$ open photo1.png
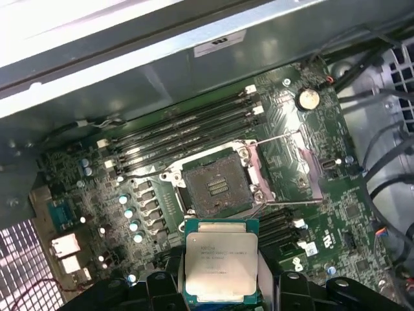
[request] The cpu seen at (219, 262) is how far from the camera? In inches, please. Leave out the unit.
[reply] 6.0
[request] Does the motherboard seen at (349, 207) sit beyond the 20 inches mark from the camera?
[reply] no
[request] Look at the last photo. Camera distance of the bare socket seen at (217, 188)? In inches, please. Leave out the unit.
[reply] 10.1
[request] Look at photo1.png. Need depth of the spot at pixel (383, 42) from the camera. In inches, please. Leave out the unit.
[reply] 10.1
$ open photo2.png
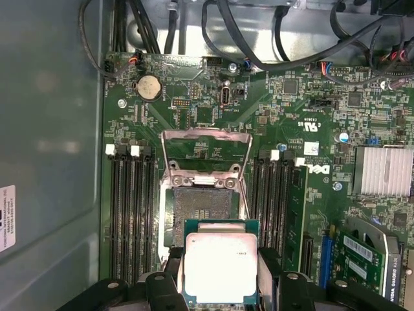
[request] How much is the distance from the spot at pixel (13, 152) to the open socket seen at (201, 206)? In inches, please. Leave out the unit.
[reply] 5.7
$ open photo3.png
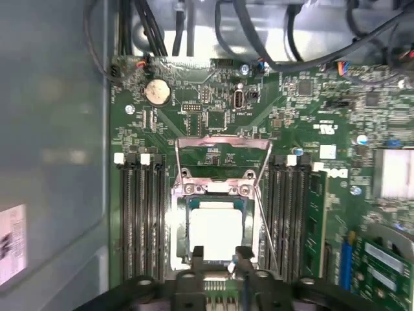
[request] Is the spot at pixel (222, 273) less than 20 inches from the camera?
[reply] yes
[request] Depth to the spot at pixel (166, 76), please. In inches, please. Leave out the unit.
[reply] 8.5
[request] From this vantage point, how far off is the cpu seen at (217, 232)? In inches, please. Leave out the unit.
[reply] 8.4
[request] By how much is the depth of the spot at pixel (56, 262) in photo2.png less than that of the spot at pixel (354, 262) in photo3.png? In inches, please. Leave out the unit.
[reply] 1.7
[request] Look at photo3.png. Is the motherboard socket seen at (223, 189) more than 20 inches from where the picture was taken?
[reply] no
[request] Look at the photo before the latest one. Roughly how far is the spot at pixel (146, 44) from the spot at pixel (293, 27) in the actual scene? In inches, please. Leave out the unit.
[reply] 5.4
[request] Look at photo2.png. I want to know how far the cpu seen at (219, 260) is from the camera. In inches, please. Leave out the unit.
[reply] 5.9
